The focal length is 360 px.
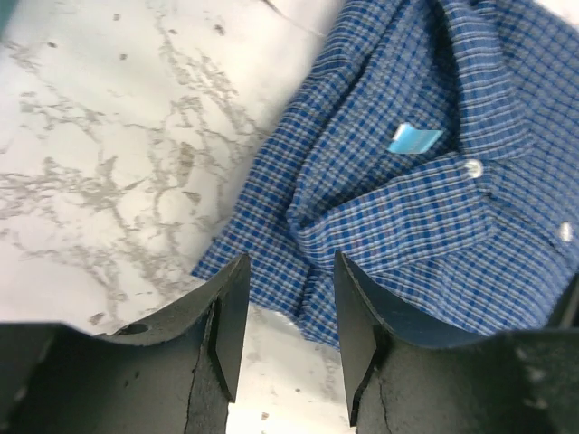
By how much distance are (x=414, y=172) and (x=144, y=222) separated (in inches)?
6.34

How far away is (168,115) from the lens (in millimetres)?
214

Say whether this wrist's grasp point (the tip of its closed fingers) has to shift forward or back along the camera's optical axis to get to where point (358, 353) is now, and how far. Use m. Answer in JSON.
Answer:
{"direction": "back", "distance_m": 0.056}

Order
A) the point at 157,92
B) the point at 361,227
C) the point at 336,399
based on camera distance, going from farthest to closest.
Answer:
1. the point at 336,399
2. the point at 157,92
3. the point at 361,227

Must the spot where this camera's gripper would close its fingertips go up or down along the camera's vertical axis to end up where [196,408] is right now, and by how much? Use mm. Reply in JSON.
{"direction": "down", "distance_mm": 20}

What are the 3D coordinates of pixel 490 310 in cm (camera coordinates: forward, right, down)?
(21.0, 11.7, 5.5)

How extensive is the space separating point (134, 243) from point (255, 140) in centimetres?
9.7

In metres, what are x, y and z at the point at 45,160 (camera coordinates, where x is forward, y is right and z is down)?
(0.201, -0.143, -0.033)

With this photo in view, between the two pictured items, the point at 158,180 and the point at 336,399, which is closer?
the point at 158,180

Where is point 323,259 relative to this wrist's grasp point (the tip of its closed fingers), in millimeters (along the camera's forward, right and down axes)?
(40, 17, 3)

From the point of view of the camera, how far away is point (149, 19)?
0.21 meters

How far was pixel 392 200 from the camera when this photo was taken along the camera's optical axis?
0.19m

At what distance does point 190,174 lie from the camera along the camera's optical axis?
218 mm

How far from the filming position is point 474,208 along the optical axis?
20.1 centimetres

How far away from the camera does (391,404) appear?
65mm

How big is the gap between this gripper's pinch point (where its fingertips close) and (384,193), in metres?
0.07

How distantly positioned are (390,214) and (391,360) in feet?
0.45

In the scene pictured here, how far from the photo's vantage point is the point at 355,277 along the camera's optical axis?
0.365ft

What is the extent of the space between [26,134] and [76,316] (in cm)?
10.9

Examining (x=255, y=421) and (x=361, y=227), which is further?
(x=255, y=421)

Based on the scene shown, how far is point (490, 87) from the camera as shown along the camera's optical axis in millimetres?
210

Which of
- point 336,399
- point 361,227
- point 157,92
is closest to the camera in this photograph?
point 361,227

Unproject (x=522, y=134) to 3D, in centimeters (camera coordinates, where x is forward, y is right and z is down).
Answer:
(21.7, 14.1, -5.2)

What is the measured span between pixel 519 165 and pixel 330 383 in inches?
7.41

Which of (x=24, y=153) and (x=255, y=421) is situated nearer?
(x=24, y=153)

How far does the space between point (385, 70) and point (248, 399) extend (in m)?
0.22

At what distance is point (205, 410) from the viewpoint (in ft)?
0.25
